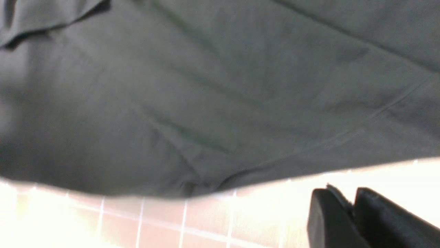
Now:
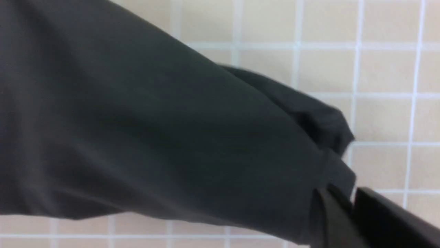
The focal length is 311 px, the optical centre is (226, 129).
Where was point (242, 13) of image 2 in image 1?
out of view
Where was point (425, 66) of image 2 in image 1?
out of view
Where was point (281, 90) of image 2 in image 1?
out of view
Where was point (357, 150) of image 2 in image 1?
out of view
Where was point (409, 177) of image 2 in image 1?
out of view
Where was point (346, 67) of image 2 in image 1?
out of view
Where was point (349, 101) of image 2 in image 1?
out of view
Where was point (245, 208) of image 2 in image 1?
out of view
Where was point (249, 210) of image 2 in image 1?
out of view
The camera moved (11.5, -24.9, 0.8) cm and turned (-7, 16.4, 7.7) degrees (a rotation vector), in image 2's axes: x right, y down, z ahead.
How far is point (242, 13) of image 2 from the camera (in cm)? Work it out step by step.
Same point in image 1: out of view, so can't triangulate
Depth ≈ 23.8 cm
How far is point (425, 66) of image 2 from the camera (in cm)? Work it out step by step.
Same point in image 1: out of view, so can't triangulate
Depth ≈ 24.3 cm
